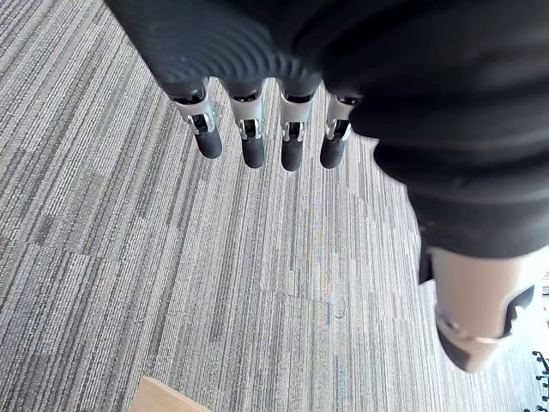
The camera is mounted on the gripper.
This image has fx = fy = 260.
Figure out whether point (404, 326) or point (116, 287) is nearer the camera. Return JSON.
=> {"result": "point (116, 287)"}
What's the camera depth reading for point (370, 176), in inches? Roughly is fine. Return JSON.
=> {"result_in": 51}
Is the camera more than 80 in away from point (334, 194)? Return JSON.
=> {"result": false}
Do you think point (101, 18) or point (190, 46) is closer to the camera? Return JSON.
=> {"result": "point (190, 46)"}
